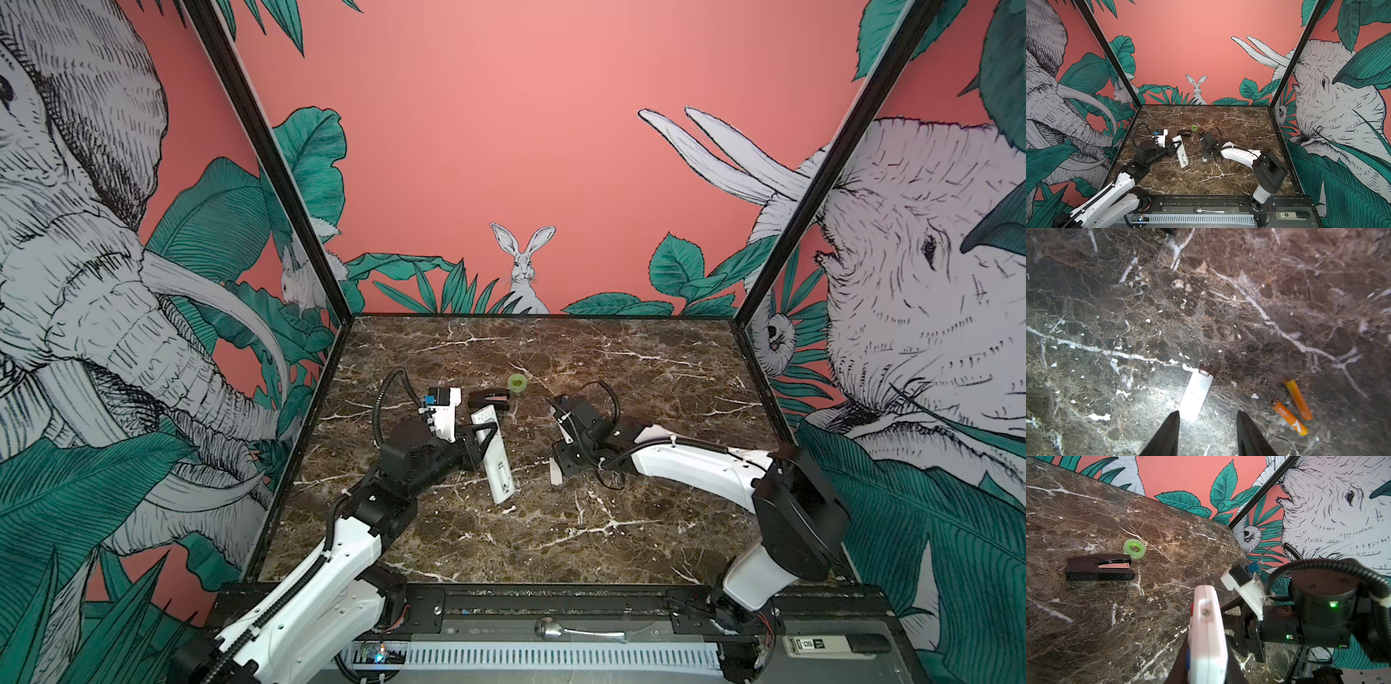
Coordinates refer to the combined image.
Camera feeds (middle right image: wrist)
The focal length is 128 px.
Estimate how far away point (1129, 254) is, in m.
0.172
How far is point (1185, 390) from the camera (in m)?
0.162
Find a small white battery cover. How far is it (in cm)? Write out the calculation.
Position in the image: (1196, 396)
Edge pixels: (1185, 419), (1205, 371)
Apparent size = √((1205 − 1185)² + (419 − 371)²) = 52 px
Real size ≈ 6.3 cm
Distance from the camera = focal length × real size ÷ apparent size = 128 × 6.3 ÷ 52 = 15.5 cm
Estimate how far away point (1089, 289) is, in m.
0.175
